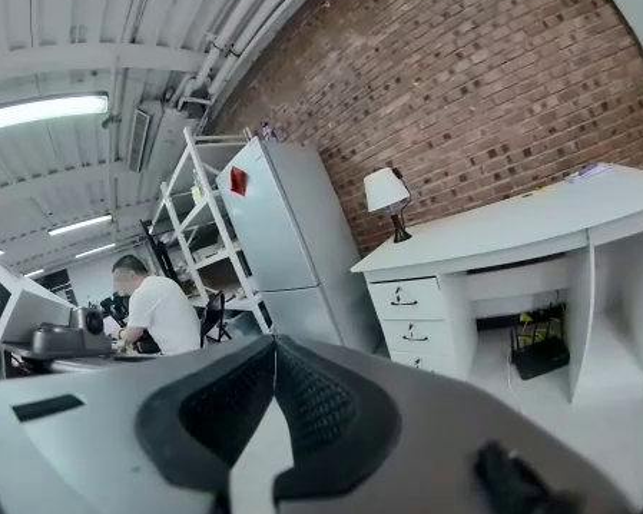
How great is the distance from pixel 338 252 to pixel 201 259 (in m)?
1.708

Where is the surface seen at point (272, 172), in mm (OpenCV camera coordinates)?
(-243, -438, 1042)

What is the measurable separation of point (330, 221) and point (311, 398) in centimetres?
131.9

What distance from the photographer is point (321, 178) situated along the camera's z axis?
1.400 meters

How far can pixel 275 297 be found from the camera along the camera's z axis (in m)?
1.375

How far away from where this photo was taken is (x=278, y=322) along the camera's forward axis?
146.3cm

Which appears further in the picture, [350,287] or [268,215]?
[350,287]

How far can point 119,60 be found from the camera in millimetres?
797

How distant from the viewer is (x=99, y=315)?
112mm

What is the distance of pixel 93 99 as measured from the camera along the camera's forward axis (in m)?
0.804

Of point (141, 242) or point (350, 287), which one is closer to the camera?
point (350, 287)

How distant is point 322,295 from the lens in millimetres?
1175

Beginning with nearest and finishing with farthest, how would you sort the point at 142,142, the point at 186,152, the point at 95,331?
1. the point at 95,331
2. the point at 186,152
3. the point at 142,142

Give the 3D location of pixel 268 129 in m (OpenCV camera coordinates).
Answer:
(-0.314, -0.814, 1.204)

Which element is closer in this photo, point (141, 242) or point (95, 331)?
point (95, 331)

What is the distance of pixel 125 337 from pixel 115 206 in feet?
13.852

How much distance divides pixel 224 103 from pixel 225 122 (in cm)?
21.4

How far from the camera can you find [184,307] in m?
1.208

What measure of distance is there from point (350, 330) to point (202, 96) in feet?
8.109

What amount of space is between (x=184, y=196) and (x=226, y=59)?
1.560 metres

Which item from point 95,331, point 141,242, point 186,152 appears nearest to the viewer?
point 95,331

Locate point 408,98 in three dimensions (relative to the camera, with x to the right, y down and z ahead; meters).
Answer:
(0.551, -0.892, 1.058)

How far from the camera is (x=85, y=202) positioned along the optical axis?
8.060ft
